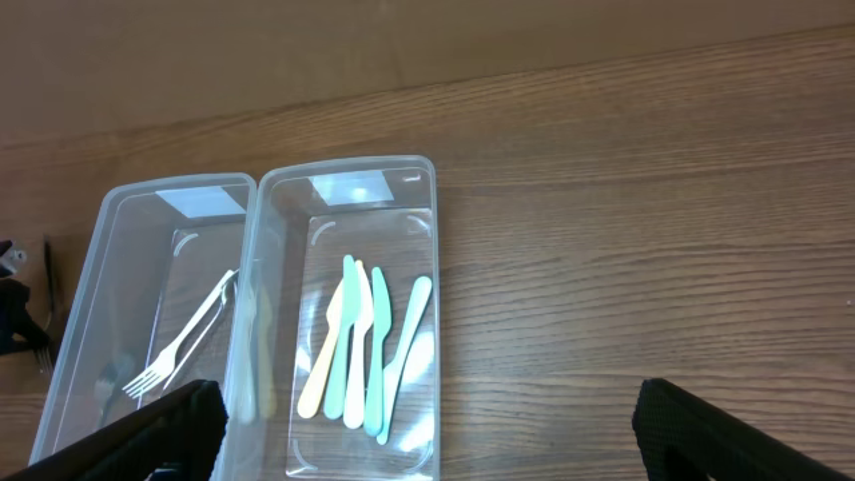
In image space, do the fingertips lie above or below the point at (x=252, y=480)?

above

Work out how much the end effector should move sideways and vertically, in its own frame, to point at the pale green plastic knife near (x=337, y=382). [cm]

9.3cm to the left, 25.5cm down

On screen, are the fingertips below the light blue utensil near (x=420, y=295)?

yes

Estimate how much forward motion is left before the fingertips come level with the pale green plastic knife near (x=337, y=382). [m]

0.278m

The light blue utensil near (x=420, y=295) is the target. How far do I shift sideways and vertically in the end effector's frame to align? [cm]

0.6cm to the left, 18.1cm down

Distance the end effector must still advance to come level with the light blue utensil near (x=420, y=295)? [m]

0.332m

